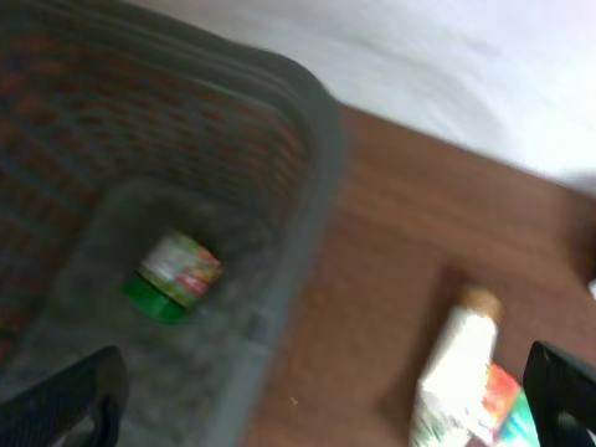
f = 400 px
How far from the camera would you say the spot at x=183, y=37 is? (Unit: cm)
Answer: About 25.7 centimeters.
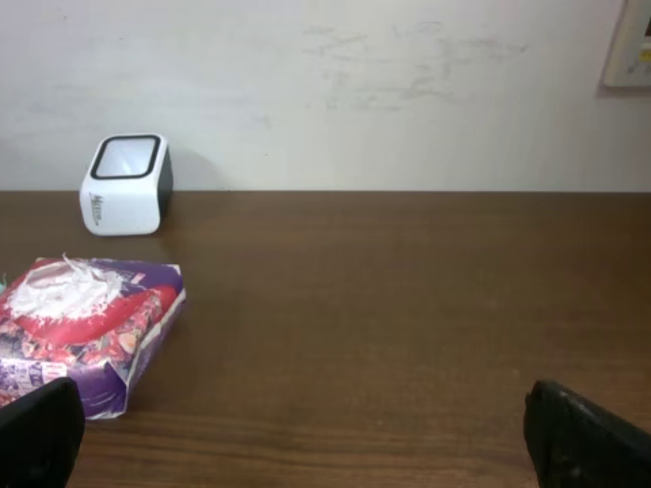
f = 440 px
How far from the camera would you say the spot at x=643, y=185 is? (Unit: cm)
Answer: About 63.0 centimeters.
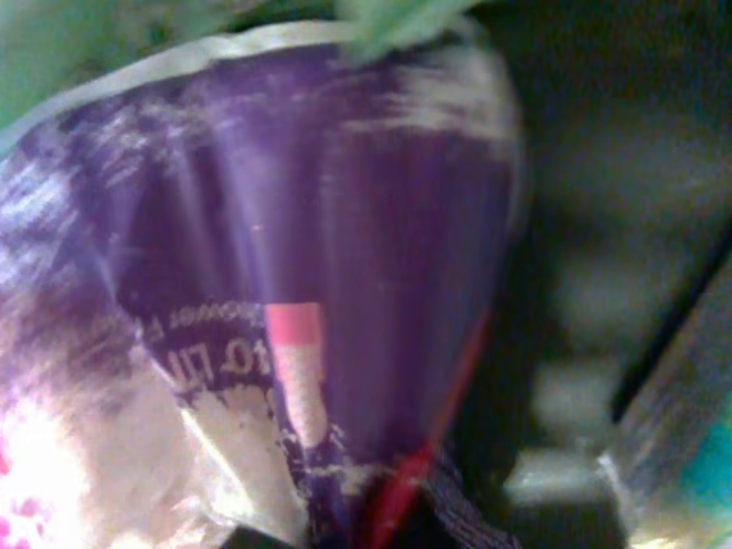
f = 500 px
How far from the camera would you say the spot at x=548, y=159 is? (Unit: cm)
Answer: About 9.6 centimeters.
